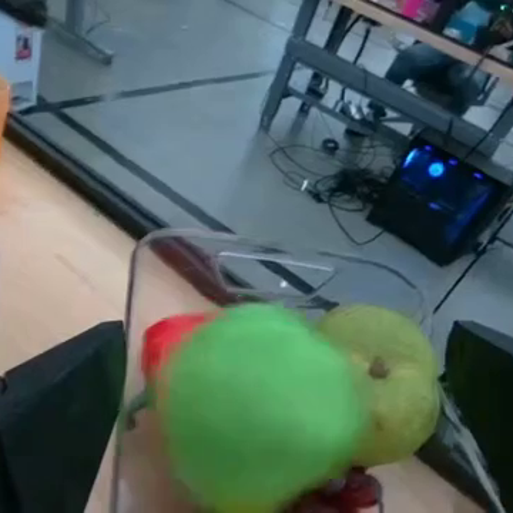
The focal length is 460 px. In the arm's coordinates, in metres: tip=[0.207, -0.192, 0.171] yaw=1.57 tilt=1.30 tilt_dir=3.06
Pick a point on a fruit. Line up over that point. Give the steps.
Fruit: pixel (385, 342)
Going straight down, the gripper lands at: (217, 473)
Offset right in the picture ≈ 0.081 m
Offset up in the picture ≈ 0.078 m
Picture right, in the arm's axes = (cos(yaw), sin(yaw)) = (cos(1.57), sin(1.57)) = (0.001, 1.000)
Picture up, in the arm's axes = (-sin(yaw), cos(yaw)) = (-1.000, 0.001)
Move = offset right * picture right + offset up * picture up = 0.081 * (0.001, 1.000) + 0.078 * (-1.000, 0.001) = (-0.078, 0.081) m
New position = tip + move = (0.207, -0.192) + (-0.078, 0.081) = (0.129, -0.111) m
Length of the move = sqrt((-0.078)^2 + 0.081^2) = 0.112 m
Lined up already (within 0.02 m)? 0.112 >= 0.02, so no
